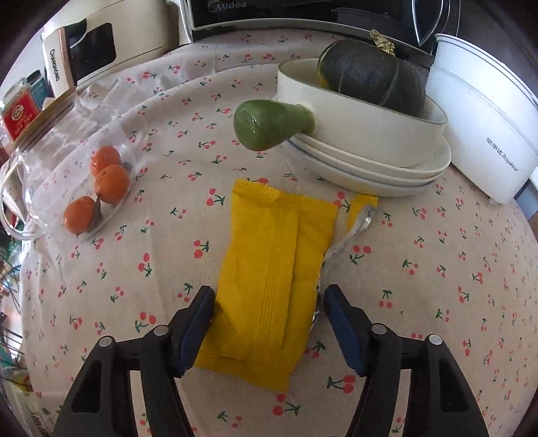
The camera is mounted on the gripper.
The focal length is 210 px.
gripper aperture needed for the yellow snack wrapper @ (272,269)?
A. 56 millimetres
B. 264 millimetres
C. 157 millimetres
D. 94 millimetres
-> A
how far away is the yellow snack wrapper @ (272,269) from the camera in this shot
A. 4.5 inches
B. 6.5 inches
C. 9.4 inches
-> A
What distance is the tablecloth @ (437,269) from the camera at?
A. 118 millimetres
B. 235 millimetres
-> A
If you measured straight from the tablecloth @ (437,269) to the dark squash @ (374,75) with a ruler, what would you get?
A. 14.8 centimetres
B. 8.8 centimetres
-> A
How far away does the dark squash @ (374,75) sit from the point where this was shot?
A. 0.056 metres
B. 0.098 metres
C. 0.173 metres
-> B
